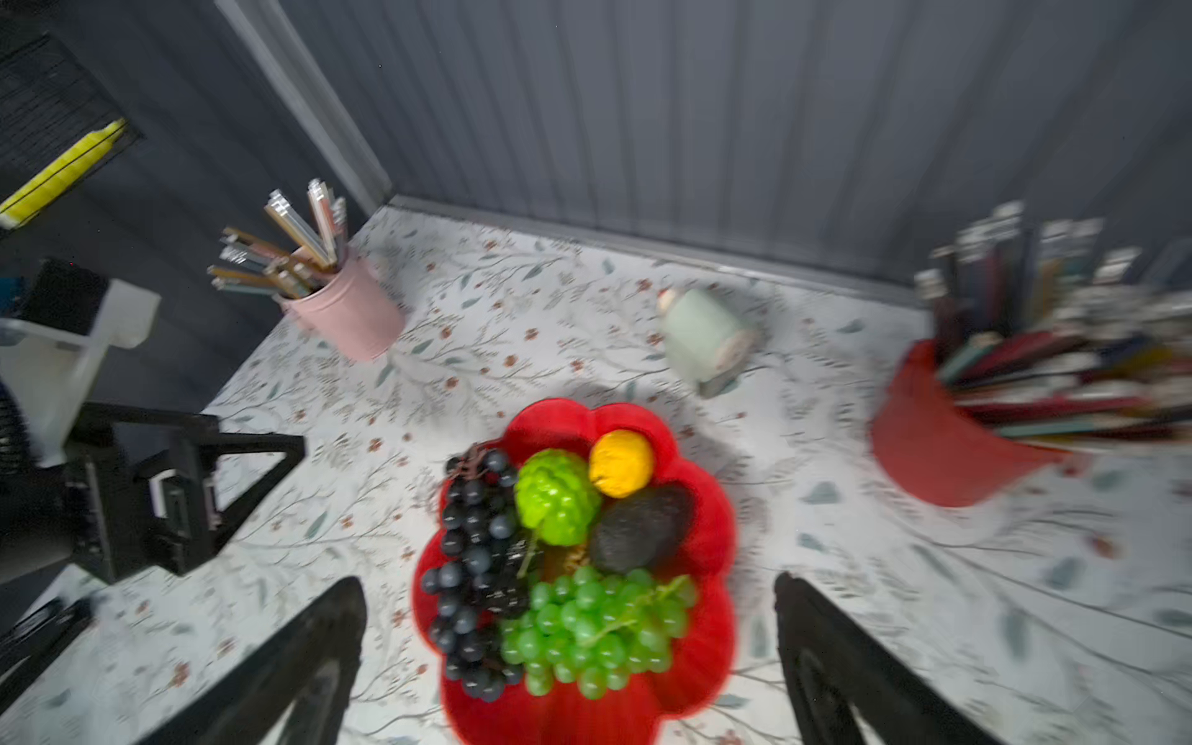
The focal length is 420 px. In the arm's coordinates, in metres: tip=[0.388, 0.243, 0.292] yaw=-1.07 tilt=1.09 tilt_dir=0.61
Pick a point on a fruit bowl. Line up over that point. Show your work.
Fruit bowl: pixel (556, 423)
Spot straight below the gripper: (643, 651)
Gap right in the image ≈ -0.064 m
Gap up in the image ≈ 0.172 m
Image right, in the arm's axes = (cos(yaw), sin(yaw)) = (cos(-1.07), sin(-1.07)) = (0.480, -0.877)
Image up, in the arm's axes = (-sin(yaw), cos(yaw)) = (0.877, 0.480)
Move = gap right × image right + gap up × image up = -0.064 × (0.480, -0.877) + 0.172 × (0.877, 0.480) = (0.120, 0.139) m
New position = tip + move = (0.388, 0.243) + (0.120, 0.139) = (0.508, 0.382) m
Distance to move = √(0.120² + 0.139²) = 0.184 m
Lined up already (within 0.02 m)? 0.184 ≥ 0.02, so no
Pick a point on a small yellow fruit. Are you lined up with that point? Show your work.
Small yellow fruit: pixel (618, 461)
Spot straight below the gripper: (643, 651)
Gap right in the image ≈ -0.006 m
Gap up in the image ≈ 0.120 m
Image right, in the arm's axes = (cos(yaw), sin(yaw)) = (cos(-1.07), sin(-1.07)) = (0.480, -0.877)
Image up, in the arm's axes = (-sin(yaw), cos(yaw)) = (0.877, 0.480)
Move = gap right × image right + gap up × image up = -0.006 × (0.480, -0.877) + 0.120 × (0.877, 0.480) = (0.102, 0.063) m
New position = tip + move = (0.388, 0.243) + (0.102, 0.063) = (0.490, 0.306) m
Distance to move = √(0.102² + 0.063²) = 0.120 m
Lined up (within 0.02 m)? 0.120 ≥ 0.02, so no
